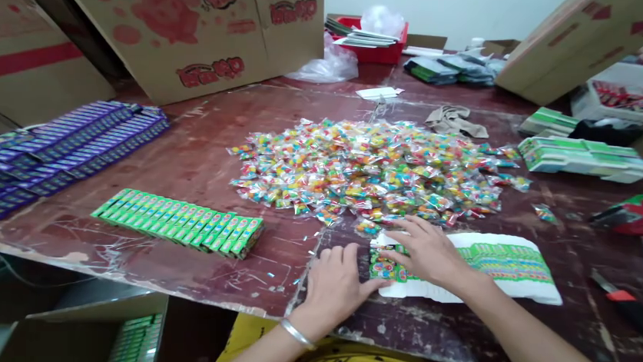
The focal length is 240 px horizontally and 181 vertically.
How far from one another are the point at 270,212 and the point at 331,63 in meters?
0.959

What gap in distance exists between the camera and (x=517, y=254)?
0.404 m

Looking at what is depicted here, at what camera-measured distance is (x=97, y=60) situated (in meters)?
1.063

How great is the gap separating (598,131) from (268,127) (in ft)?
3.173

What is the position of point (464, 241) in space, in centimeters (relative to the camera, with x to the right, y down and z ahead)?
(26.6, 14.8, 42.2)

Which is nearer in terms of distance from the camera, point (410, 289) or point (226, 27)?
point (410, 289)

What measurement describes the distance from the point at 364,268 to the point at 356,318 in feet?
0.313

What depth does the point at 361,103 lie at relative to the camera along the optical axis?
88.5 centimetres

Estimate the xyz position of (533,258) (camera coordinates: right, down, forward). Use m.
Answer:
(0.384, 0.185, 0.401)

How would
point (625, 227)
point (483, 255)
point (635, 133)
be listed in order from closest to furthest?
point (483, 255) < point (625, 227) < point (635, 133)

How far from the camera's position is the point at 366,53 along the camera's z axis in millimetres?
1166

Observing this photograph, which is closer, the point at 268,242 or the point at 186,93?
the point at 268,242

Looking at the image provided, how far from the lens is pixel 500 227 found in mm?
464

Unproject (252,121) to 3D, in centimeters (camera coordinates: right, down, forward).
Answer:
(-21.4, -24.5, 78.8)

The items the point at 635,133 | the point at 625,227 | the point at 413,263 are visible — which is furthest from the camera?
the point at 635,133

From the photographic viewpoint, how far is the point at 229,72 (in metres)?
0.917

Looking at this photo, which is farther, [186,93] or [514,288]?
[186,93]

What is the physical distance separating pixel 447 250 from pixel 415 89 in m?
0.907

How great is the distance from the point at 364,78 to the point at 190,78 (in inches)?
26.94

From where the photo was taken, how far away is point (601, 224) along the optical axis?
0.453 m

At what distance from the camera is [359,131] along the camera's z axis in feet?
1.748

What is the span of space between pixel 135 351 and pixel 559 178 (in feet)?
4.786

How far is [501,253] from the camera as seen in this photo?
0.404 meters
